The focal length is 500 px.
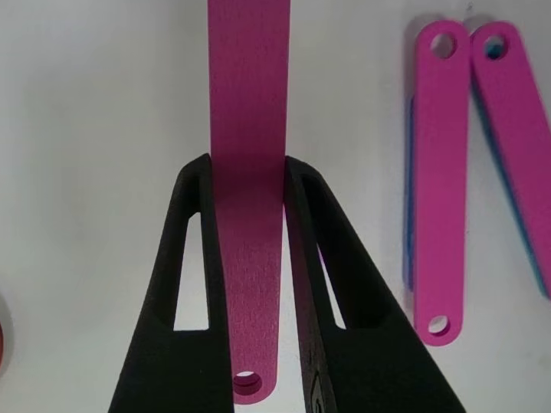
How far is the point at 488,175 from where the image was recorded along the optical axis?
216 mm

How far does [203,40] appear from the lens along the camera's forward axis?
0.184 meters

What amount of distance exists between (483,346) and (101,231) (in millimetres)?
176

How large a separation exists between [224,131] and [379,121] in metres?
0.099

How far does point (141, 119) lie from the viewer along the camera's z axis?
0.613 ft

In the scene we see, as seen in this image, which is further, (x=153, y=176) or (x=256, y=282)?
(x=153, y=176)

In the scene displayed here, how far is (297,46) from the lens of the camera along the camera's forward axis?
0.625 ft

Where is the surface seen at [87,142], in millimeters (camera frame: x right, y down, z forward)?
(-73, -25, 185)

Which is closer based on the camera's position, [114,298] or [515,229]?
[114,298]

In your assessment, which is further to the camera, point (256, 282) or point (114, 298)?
point (114, 298)

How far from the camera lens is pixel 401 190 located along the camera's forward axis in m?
0.212

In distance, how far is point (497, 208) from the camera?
221 millimetres

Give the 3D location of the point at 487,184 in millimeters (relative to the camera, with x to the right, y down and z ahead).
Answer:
(87, -9, 217)

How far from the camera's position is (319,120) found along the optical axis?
199mm

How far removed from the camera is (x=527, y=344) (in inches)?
9.43

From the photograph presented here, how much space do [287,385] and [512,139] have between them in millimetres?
138

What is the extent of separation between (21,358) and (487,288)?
205 mm

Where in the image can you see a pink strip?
(250, 74)
